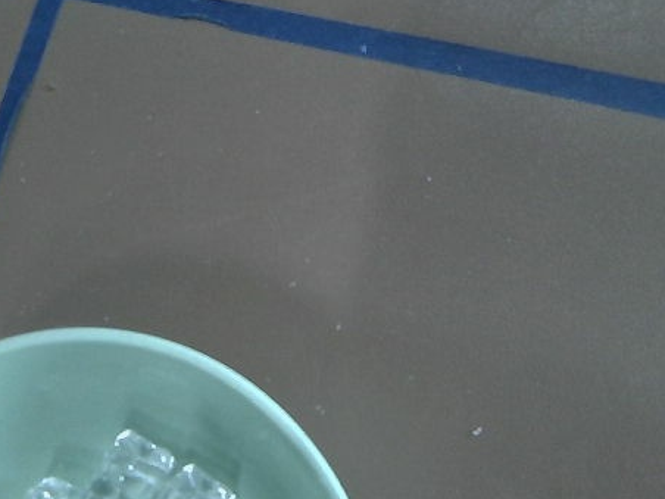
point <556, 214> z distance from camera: 19.6 cm.
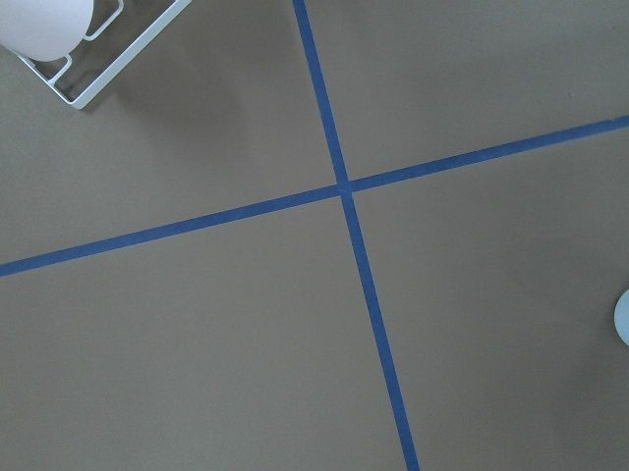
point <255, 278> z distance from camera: 38.5 cm.
